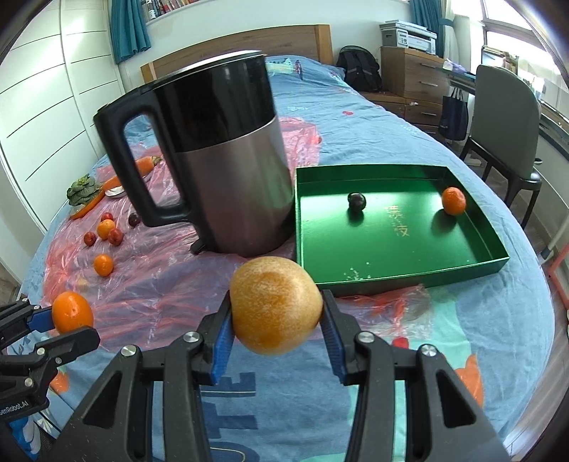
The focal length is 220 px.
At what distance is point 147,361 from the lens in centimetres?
6.4

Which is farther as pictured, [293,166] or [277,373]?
[293,166]

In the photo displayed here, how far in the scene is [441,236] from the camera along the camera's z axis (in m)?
0.247

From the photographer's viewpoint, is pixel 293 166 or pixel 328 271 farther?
pixel 293 166

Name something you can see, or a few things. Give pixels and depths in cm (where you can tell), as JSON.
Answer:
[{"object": "dark plum", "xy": [356, 202], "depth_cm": 29.1}, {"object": "green tray", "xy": [493, 265]}, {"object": "blue bedspread", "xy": [445, 320], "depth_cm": 17.3}]

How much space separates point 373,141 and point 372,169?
0.584 ft

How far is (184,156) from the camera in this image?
0.189 metres

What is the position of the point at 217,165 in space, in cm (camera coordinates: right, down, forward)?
(-5.8, -7.0, 19.6)

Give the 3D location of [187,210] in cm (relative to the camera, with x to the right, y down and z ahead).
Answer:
(-10.4, -3.3, 23.7)

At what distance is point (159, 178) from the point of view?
1.505 feet

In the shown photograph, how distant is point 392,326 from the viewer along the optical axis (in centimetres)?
18.4

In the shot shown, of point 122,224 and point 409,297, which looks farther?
point 122,224

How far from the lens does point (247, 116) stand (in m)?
0.174

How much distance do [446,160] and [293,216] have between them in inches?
16.25

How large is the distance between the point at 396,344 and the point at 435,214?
8.67 inches

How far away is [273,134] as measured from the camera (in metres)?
0.208

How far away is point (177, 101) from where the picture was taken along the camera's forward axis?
14.6cm

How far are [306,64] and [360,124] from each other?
0.913 metres
